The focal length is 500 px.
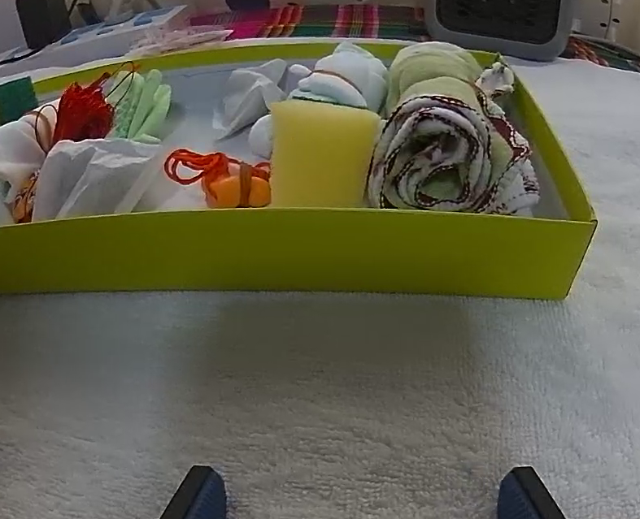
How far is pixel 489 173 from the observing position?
15.8 centimetres

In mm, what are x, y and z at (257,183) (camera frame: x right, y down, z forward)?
(-23, -28, 183)

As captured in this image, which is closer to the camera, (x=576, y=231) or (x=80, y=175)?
(x=576, y=231)

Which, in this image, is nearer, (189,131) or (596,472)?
(596,472)

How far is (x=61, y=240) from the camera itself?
0.485 ft

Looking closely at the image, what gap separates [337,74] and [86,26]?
41.0 centimetres

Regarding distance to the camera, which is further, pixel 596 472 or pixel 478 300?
pixel 478 300

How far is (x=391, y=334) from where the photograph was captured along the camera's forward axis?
148 mm

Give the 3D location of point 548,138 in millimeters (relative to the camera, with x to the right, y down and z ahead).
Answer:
(85, -49, 174)

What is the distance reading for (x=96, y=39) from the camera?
418mm

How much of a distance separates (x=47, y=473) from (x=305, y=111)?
0.14m

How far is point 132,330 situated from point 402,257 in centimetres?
9.0

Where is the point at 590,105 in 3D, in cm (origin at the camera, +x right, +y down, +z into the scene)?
(16.3, -10.3, 26.9)

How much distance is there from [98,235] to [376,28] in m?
0.37

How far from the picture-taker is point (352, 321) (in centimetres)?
15.3

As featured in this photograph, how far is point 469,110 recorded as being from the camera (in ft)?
0.49

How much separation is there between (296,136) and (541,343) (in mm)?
102

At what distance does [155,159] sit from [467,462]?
144mm

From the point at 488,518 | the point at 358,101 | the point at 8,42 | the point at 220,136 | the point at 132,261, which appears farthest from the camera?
the point at 8,42

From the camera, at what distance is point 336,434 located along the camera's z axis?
0.410ft

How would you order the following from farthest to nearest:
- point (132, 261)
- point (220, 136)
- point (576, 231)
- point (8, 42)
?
point (8, 42) → point (220, 136) → point (132, 261) → point (576, 231)

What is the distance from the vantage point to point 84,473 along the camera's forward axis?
0.12 meters

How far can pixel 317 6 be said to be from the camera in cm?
48.5
